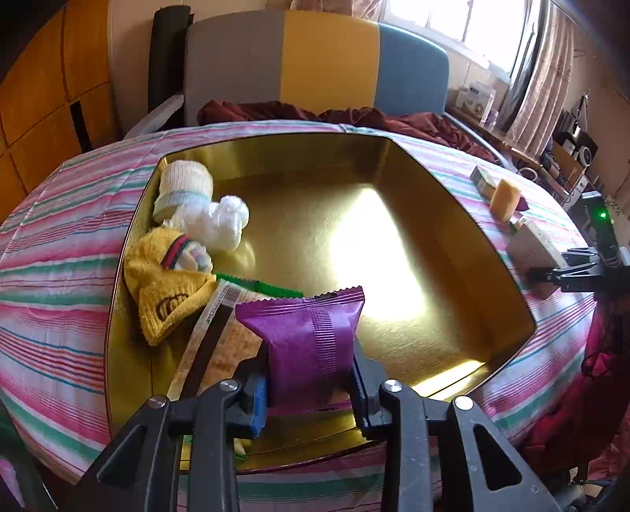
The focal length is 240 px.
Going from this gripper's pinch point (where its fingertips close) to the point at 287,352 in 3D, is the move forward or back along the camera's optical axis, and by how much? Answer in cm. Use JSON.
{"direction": "back", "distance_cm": 4.1}

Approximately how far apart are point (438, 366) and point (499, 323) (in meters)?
0.07

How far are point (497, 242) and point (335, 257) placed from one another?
0.784 ft

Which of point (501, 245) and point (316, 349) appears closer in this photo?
point (316, 349)

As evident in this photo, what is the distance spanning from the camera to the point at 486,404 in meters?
0.13

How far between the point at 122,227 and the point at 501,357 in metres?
0.39

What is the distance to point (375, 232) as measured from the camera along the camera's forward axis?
22.3cm

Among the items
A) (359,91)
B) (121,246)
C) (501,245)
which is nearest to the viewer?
(121,246)

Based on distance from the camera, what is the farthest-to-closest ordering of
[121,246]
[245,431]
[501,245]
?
[501,245], [121,246], [245,431]

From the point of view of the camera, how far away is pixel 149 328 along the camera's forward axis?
0.12 m

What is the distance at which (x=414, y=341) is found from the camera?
16.1 cm

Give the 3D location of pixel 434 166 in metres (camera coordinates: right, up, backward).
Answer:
(0.219, 0.190, -0.352)

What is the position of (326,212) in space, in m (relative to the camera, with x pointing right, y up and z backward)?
(0.017, 0.061, -0.233)

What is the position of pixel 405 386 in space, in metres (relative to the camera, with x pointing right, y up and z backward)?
(0.034, -0.040, -0.075)

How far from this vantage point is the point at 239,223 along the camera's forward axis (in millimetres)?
176

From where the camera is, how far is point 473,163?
426mm

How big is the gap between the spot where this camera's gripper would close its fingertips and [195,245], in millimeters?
92

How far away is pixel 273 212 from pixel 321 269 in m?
0.08

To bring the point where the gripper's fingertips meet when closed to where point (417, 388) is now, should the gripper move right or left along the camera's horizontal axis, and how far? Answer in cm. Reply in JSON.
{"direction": "right", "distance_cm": 7.4}

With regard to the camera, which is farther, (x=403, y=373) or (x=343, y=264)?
(x=343, y=264)

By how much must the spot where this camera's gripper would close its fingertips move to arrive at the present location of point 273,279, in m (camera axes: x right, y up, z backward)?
(-0.028, 0.031, -0.052)

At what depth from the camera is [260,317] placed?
9.6 centimetres

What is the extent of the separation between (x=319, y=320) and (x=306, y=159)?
0.755 feet

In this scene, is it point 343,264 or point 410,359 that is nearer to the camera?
point 410,359

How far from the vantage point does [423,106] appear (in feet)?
2.57

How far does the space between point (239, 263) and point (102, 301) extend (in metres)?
0.13

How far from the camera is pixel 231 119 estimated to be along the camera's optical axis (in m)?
0.40
